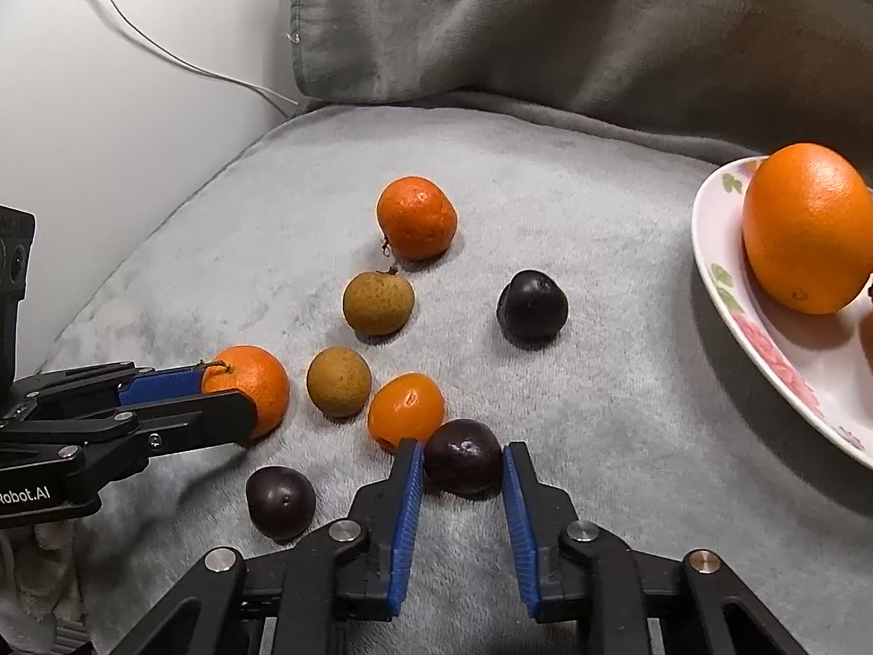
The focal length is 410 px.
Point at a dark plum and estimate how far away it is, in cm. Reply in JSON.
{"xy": [463, 456], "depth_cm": 11.6}
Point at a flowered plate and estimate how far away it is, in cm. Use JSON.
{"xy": [807, 388], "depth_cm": 9.7}
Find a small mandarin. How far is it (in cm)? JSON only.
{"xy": [405, 411], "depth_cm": 13.0}
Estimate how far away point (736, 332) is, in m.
0.104
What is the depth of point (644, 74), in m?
0.200
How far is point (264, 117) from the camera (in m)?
0.380
